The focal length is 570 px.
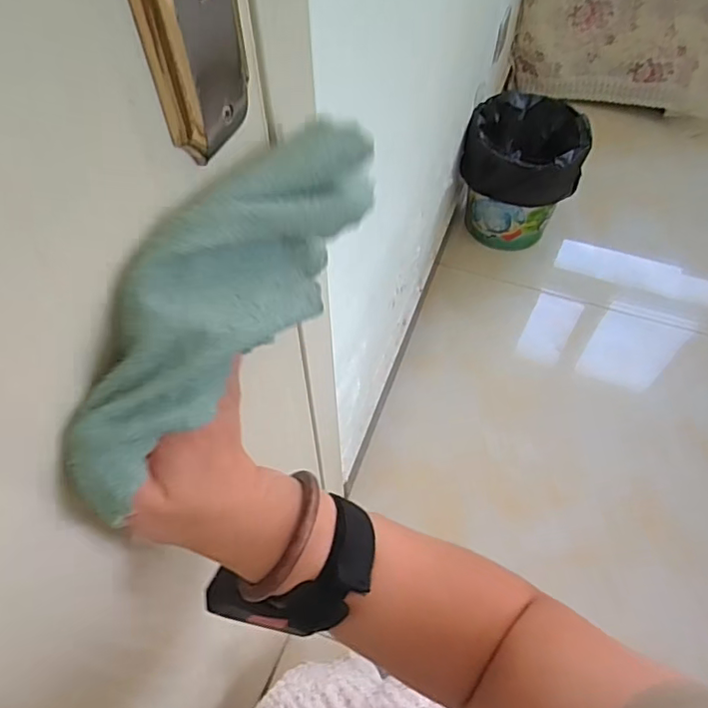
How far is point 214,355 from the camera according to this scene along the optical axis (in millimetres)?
235

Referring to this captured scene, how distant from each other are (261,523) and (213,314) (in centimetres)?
12.1

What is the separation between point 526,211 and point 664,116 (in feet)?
2.082

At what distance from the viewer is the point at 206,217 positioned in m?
0.226

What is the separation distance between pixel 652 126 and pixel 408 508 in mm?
1248

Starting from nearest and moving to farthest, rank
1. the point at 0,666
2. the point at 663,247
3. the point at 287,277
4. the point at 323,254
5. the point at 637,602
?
the point at 287,277 → the point at 323,254 → the point at 0,666 → the point at 637,602 → the point at 663,247

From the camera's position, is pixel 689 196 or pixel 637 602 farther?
pixel 689 196

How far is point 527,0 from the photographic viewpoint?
1.410m

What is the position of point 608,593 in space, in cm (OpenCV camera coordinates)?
(40.7, 38.3, 90.3)

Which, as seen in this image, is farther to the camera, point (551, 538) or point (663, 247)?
point (663, 247)

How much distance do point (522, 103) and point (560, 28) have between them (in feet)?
1.447

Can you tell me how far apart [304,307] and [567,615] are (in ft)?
0.745

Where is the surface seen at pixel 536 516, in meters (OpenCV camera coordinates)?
(0.311, 0.277, 0.963)

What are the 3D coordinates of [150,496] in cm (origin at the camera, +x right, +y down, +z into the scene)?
(-8.8, 6.2, 24.6)

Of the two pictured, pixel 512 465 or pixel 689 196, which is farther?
pixel 689 196

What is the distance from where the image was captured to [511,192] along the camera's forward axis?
44.98 inches

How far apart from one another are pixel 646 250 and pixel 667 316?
19.2 cm

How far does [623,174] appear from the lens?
5.214ft

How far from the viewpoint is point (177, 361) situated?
22.7cm

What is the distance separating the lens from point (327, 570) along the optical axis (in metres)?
0.298

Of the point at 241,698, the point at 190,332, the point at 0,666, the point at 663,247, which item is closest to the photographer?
the point at 190,332

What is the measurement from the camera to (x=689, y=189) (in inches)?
60.15

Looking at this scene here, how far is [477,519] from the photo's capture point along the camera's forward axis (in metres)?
0.980
